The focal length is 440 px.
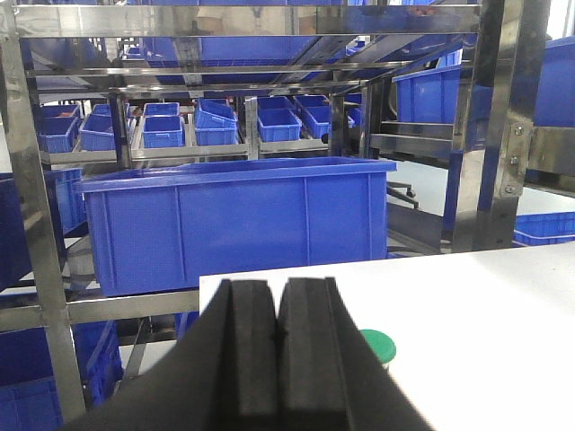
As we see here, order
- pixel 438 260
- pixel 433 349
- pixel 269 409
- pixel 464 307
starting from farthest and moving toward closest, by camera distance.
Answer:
pixel 438 260
pixel 464 307
pixel 433 349
pixel 269 409

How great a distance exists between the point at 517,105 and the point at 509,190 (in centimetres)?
14.1

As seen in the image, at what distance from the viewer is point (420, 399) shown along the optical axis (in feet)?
1.21

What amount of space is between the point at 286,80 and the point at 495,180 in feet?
1.69

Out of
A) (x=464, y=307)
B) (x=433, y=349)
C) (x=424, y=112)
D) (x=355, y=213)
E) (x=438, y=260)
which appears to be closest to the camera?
(x=433, y=349)

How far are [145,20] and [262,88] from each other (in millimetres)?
589

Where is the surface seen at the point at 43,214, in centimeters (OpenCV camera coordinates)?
(-31.2, 2.4, 59.7)

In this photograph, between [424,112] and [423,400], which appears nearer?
[423,400]

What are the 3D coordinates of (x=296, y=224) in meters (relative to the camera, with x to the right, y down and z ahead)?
(0.031, 0.042, 0.662)

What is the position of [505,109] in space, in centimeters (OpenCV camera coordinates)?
(34.7, -13.2, 67.6)

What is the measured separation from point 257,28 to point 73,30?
227 mm

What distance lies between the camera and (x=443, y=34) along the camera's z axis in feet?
2.06

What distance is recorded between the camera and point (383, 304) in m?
0.51

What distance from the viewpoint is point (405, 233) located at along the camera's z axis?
36.48 inches

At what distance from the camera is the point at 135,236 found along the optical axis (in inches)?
24.60

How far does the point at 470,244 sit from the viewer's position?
2.379 ft

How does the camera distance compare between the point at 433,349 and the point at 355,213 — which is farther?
the point at 355,213

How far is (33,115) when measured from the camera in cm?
57.2

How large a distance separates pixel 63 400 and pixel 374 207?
1.827 ft

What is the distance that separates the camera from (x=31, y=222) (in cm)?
59.8

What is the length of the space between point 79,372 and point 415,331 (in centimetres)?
50.2

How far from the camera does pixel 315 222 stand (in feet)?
2.19

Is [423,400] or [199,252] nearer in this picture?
[423,400]
